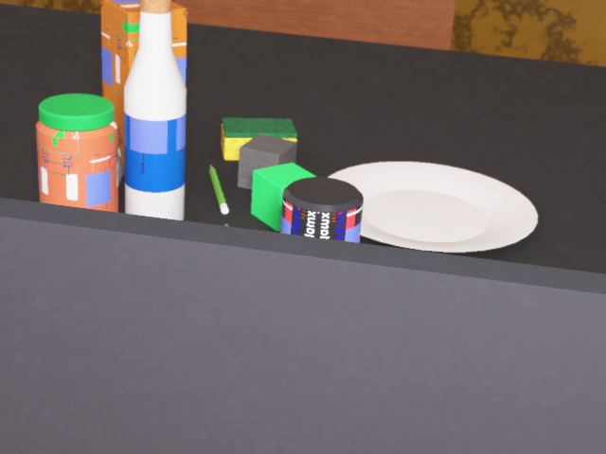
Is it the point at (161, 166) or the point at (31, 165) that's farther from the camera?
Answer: The point at (31, 165).
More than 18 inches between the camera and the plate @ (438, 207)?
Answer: Yes.
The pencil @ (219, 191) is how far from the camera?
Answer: 43.5 inches.
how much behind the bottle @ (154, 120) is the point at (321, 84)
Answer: 20.8 inches.
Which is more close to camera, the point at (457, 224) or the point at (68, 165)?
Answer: The point at (68, 165).
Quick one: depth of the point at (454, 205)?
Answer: 44.1 inches.
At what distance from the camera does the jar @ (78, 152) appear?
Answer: 36.5 inches.
